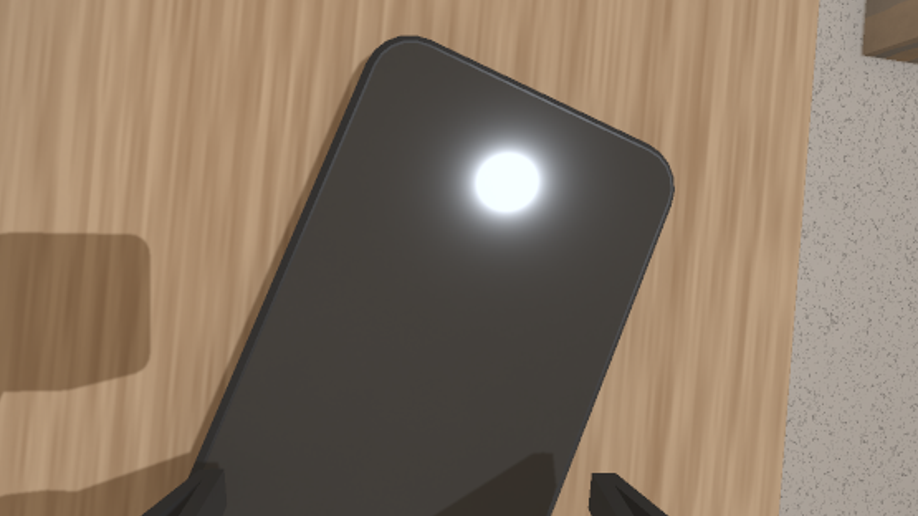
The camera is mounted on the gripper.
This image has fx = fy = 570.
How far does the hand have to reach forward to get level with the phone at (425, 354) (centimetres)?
Roughly 1.5 centimetres.
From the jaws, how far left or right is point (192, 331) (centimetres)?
Maybe 4.2 centimetres to the left.
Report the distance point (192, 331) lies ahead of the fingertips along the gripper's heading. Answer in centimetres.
Approx. 1.7 centimetres.
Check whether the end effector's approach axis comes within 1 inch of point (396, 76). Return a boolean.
False
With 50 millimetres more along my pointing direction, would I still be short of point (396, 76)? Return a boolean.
False
